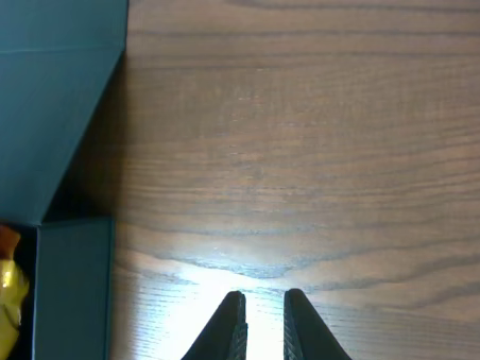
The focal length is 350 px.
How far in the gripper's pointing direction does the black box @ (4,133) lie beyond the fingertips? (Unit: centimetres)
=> The fingertips would draw even with the black box @ (4,133) after a forward move of 23.5 centimetres.
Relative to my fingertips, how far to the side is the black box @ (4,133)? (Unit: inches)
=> For the fingers to line up with the black box @ (4,133), the hand should shift 9.4 inches to the left.
